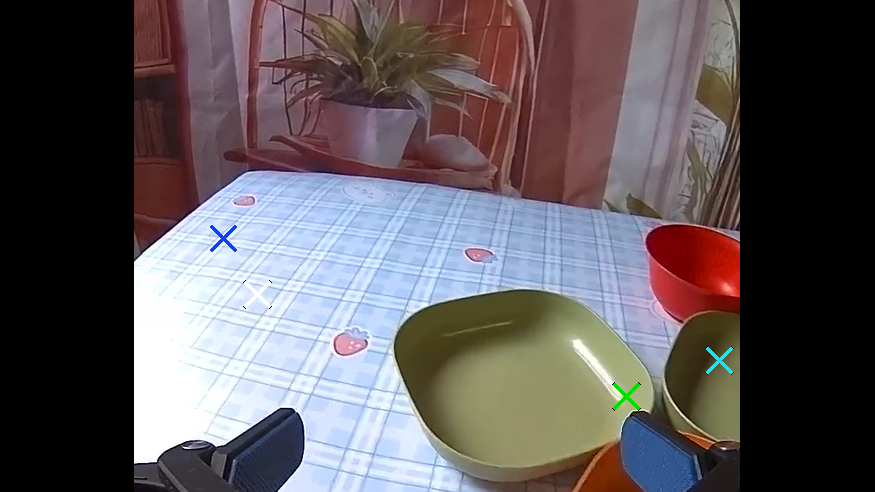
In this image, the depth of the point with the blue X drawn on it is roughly 0.488m.
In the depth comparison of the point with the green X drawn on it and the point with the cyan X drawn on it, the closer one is the point with the green X drawn on it.
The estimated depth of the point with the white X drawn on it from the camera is 0.413m.
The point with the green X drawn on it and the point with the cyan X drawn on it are 0.107m apart.
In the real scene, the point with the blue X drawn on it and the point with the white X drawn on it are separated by 0.107m, point to point.
